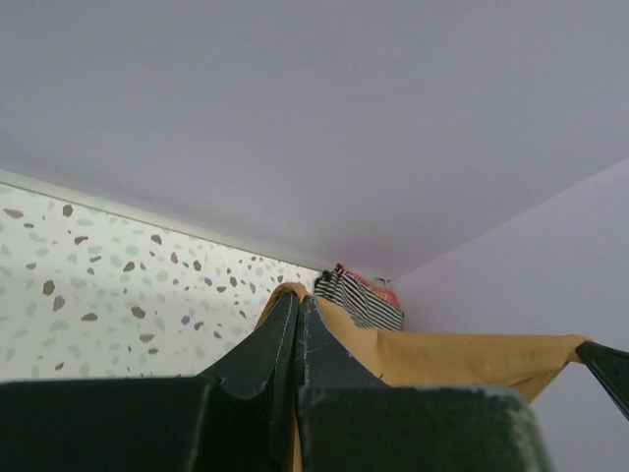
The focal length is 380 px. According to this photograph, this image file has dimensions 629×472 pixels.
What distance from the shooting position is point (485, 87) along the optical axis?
0.524m

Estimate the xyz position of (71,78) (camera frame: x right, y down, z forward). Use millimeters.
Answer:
(-283, -182, 429)

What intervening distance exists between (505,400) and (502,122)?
0.645m

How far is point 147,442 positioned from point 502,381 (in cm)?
34.4

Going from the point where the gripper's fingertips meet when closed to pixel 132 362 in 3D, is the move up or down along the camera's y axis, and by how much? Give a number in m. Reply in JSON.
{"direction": "down", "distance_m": 0.138}

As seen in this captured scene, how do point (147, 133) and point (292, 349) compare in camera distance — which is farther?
point (147, 133)

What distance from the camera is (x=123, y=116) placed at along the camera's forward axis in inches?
18.98

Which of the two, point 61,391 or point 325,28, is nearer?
point 61,391

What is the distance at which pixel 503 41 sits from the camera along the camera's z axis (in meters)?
0.467

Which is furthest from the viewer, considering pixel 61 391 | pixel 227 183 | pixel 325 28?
pixel 227 183

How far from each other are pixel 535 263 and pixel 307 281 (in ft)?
1.570

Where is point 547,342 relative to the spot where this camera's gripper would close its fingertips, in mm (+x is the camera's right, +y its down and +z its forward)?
(201, 64, 175)

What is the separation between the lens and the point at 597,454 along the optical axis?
2.107 feet

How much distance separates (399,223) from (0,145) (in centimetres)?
66.3

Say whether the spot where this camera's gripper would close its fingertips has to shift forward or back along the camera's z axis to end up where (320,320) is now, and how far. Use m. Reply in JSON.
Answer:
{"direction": "back", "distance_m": 0.034}

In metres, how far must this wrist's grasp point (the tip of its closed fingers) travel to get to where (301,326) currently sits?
0.040

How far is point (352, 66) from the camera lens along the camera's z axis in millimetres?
469

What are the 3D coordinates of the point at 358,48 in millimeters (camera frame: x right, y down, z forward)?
(44, -224, 449)

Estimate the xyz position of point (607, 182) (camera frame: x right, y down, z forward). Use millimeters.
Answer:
(555, -110, 733)

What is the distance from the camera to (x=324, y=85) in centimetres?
48.6

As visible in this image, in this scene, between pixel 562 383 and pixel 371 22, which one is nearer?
pixel 371 22

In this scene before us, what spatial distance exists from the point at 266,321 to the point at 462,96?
523mm

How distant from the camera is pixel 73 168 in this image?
0.543 m

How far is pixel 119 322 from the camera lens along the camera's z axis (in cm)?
51.5

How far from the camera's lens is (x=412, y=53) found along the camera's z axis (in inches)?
18.28

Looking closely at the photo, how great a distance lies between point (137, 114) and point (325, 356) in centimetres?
49.6

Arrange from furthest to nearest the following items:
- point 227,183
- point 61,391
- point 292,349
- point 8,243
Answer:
1. point 227,183
2. point 8,243
3. point 292,349
4. point 61,391
